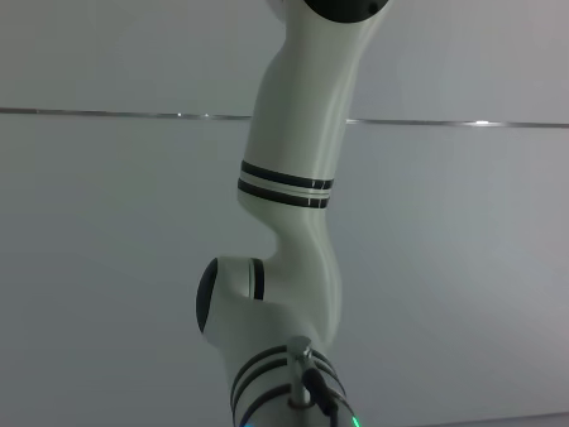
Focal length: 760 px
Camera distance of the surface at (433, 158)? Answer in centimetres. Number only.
92

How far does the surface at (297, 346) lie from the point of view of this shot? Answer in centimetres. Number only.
41

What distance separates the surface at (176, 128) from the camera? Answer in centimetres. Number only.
81

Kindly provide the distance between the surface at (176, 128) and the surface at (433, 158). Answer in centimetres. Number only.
31

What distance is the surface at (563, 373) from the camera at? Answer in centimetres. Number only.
109

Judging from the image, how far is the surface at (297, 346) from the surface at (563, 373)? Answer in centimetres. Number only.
80

